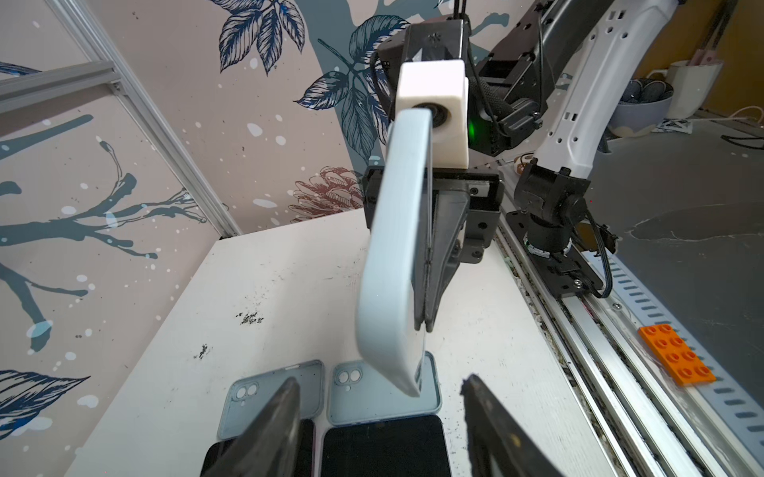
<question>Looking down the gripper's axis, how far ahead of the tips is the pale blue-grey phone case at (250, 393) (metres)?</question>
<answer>0.198</answer>
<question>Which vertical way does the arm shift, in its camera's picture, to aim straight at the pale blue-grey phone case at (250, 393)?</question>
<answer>down</answer>
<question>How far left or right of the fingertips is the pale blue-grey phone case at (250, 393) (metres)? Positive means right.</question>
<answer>-0.196</answer>
